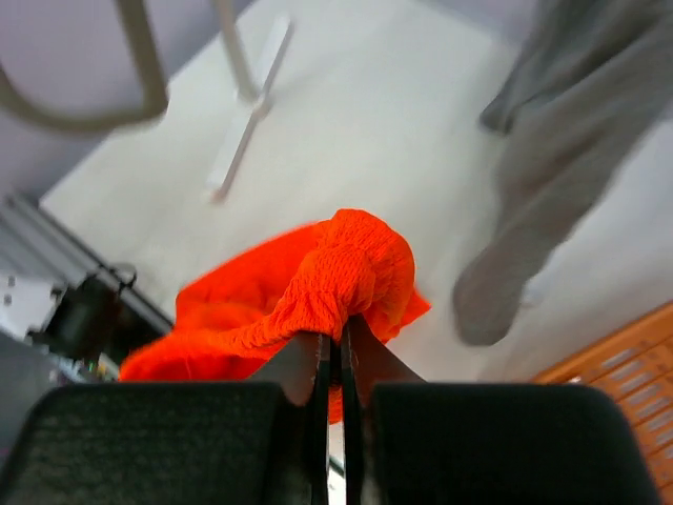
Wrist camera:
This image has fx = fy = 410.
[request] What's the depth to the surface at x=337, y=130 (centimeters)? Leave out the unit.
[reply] 68.0
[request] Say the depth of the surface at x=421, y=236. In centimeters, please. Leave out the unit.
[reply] 60.7
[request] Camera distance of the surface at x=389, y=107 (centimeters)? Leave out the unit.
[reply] 69.3
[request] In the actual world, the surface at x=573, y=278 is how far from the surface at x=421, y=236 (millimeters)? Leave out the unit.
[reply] 220
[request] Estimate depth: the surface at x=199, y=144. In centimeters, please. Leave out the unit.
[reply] 68.1
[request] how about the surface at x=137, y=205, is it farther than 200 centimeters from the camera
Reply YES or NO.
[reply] NO
